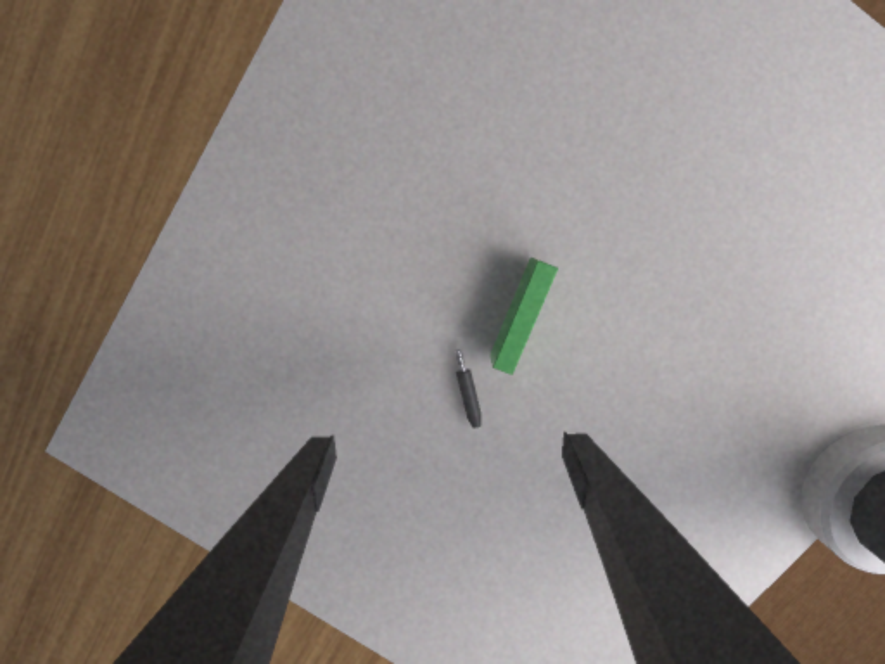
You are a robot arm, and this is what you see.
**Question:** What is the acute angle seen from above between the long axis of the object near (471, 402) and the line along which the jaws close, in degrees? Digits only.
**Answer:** 77

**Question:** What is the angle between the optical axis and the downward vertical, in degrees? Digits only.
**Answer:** 12

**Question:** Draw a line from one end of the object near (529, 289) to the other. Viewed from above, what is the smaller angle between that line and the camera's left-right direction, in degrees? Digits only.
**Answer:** 69

